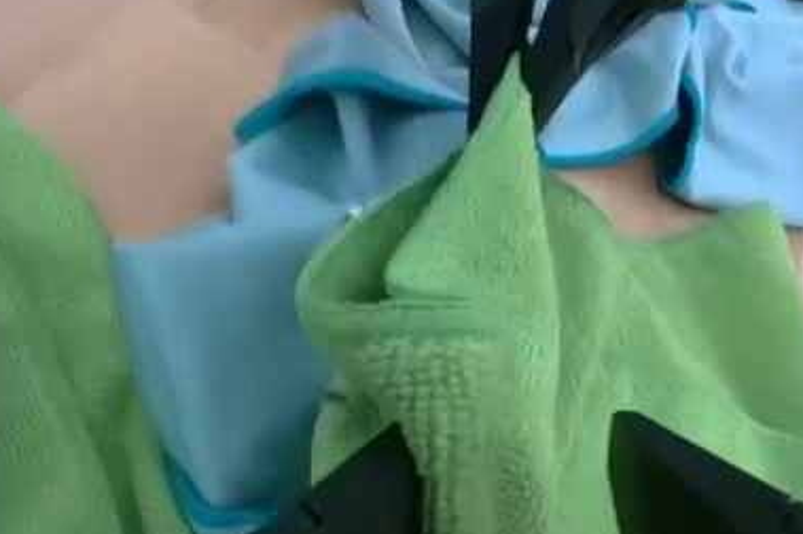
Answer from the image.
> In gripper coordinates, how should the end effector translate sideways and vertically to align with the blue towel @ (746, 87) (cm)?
14.6 cm to the right / 4.6 cm up
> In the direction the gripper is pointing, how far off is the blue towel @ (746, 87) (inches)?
approx. 11.4 in
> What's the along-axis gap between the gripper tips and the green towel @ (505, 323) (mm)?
approx. 10 mm
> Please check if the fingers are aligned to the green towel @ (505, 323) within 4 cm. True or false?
true
